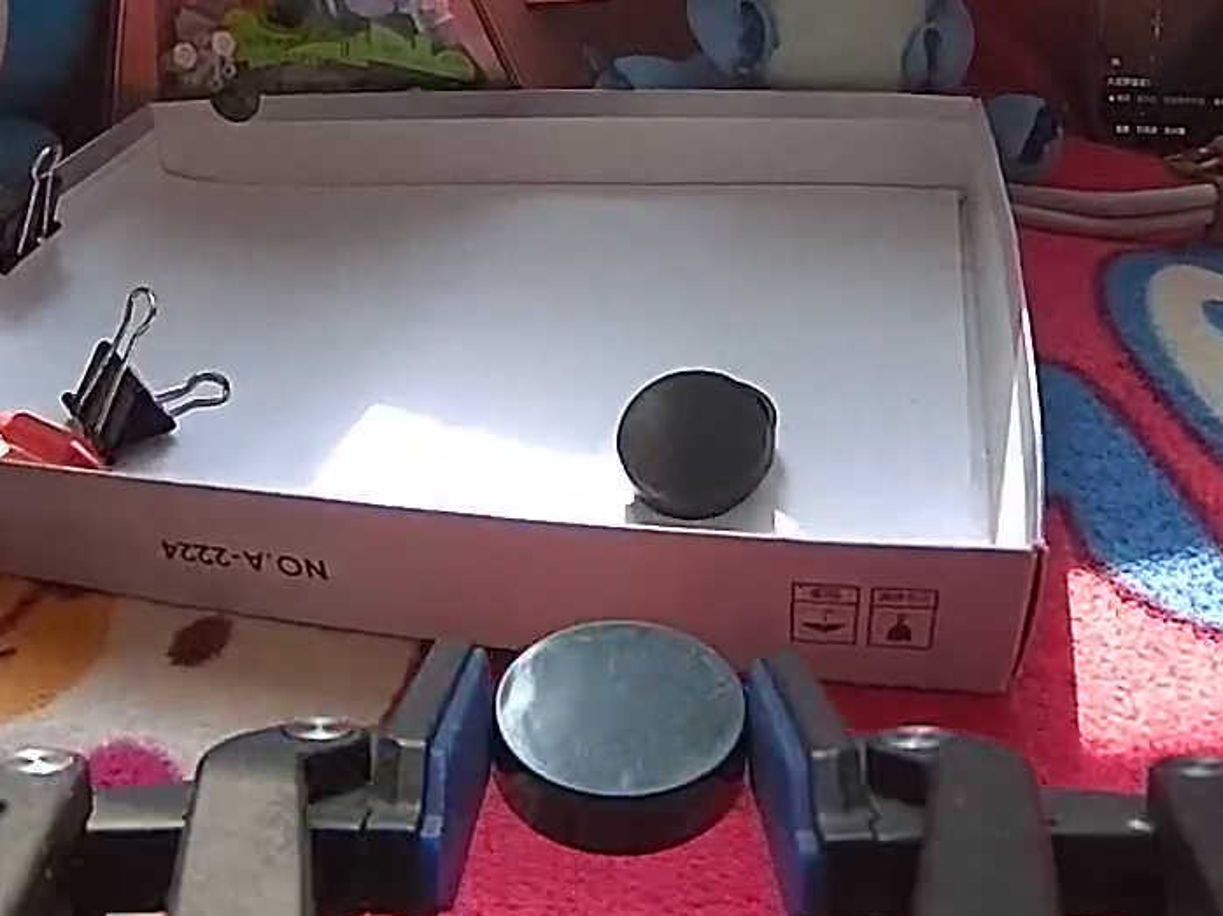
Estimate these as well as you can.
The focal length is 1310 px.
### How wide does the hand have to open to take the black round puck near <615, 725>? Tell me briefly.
The real width of the black round puck near <615, 725> is roughly 0.023m.

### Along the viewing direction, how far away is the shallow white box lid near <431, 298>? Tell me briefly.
Along the camera's viewing axis, the shallow white box lid near <431, 298> is 0.371m out.

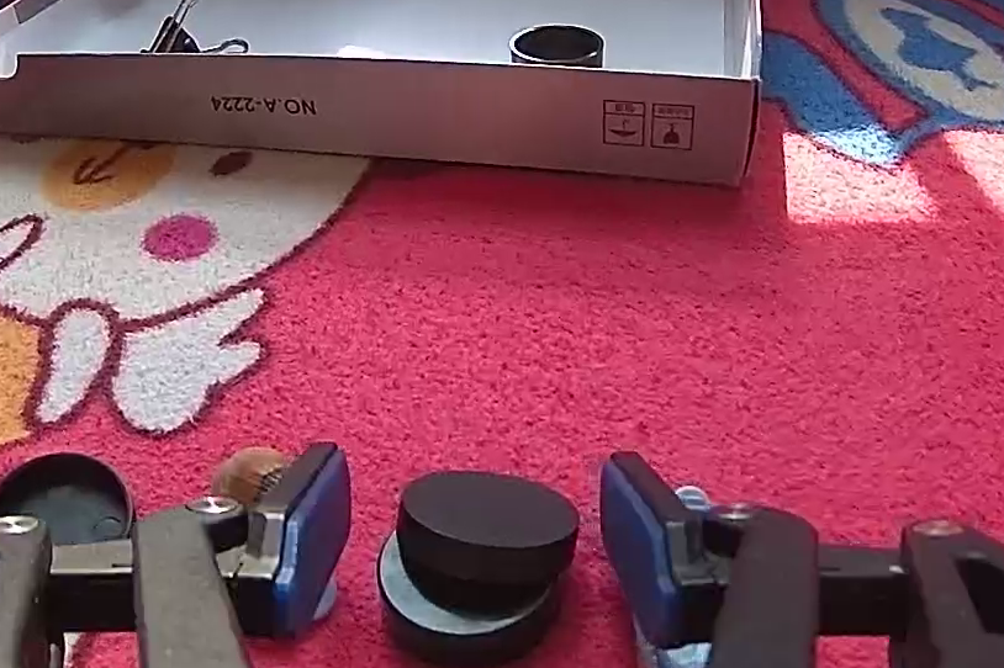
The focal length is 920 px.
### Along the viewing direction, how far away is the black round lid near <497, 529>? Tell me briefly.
Along the camera's viewing axis, the black round lid near <497, 529> is 0.140m out.

